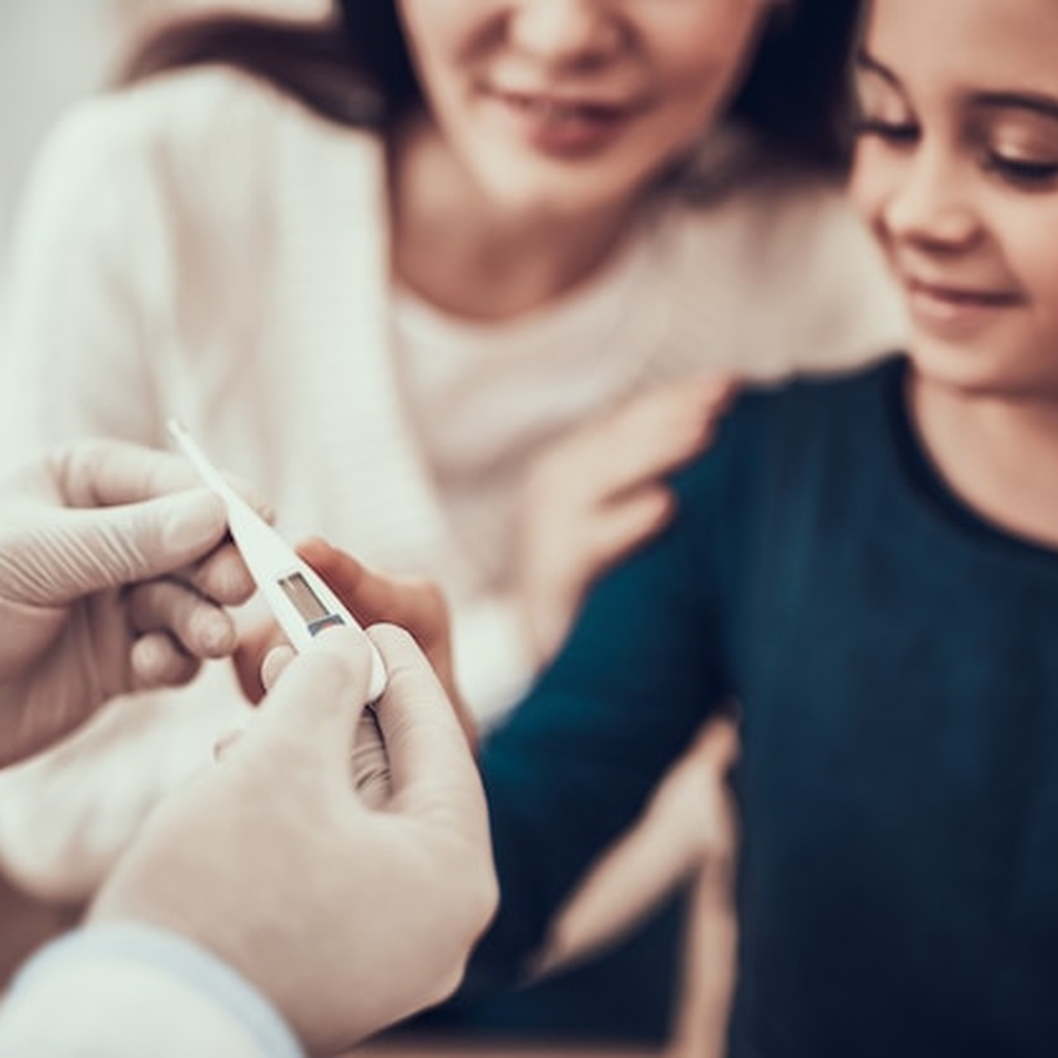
**Question:** If I'm looking through this camera, how far away is the white latex glove located at (44, 606)? Roughly is fine.
**Answer:** Looks like 35 inches.

**Question:** Compute the depth of the white knit sweater in camera coordinates. Roughly is fine.
**Answer:** Maybe 50 inches.

**Question:** Would you say pixel (753, 550) sits under 90 inches away from the camera? Answer yes or no.
**Answer:** yes

**Question:** So how far away from us is the digital thermometer in this picture? Roughly is fine.
**Answer:** About 34 inches from the camera.

**Question:** I'd like the distance from the camera to pixel (742, 180). Roughly is fine.
**Answer:** 54 inches, roughly.

**Question:** Find the distance between pixel (173, 909) and the camera. Roughly is fine.
**Answer:** I'd say 30 inches.

